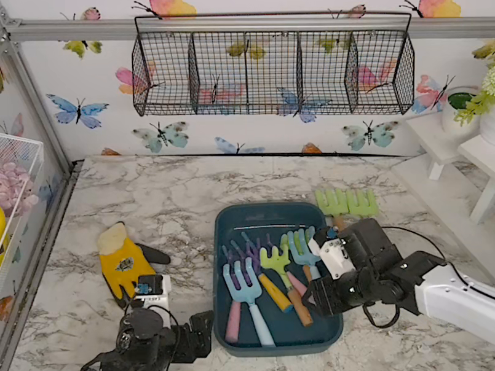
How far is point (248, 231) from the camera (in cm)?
105.8
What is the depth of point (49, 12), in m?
0.94
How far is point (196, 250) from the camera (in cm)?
106.7
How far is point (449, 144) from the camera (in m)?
1.05
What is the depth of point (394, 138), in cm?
123.8
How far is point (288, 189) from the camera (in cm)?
118.4
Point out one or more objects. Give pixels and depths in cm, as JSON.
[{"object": "small white pot", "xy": [466, 128], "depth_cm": 102.4}, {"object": "pink items bag", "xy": [10, 185], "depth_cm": 70.5}]
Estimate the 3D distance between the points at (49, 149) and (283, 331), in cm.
75.1
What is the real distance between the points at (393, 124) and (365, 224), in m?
0.60
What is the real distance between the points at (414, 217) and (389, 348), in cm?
35.2
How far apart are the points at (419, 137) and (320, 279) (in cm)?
49.9
